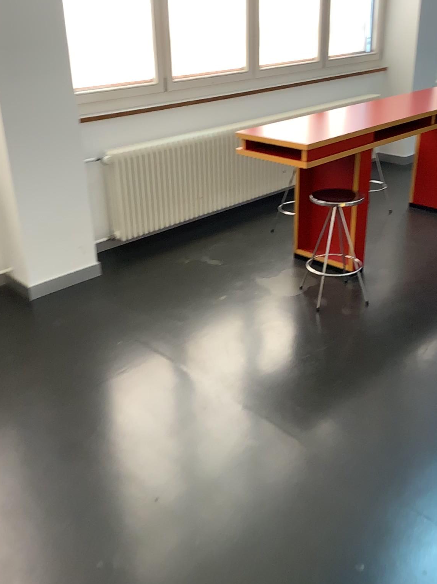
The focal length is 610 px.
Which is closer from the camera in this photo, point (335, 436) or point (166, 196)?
point (335, 436)

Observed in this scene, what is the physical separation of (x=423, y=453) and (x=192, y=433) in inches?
34.0

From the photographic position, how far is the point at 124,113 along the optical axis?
3.95 metres

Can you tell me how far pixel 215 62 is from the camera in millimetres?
4487

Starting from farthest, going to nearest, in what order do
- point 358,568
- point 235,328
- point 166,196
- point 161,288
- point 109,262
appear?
point 166,196 → point 109,262 → point 161,288 → point 235,328 → point 358,568

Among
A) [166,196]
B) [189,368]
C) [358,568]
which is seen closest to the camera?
[358,568]

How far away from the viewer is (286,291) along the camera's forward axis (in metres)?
3.52

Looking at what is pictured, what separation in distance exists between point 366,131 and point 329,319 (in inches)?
42.4

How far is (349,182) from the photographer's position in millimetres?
3451

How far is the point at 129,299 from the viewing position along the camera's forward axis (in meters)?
3.48

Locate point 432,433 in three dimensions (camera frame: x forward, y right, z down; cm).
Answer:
(234, 82, 54)

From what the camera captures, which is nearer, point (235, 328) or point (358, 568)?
point (358, 568)

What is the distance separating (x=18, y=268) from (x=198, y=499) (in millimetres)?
1972

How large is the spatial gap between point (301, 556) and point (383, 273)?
217cm

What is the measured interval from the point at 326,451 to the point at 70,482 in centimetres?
93

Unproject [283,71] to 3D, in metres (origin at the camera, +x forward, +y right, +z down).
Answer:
(4.87, 0.54, -1.81)

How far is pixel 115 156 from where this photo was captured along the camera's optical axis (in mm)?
3846

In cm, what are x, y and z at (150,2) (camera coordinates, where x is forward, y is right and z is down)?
(392, -46, -191)

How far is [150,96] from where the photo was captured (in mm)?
4046

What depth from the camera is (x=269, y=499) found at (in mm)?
2070

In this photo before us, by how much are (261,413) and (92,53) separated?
2573mm

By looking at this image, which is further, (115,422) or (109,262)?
(109,262)

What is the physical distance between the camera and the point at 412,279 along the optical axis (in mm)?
3576
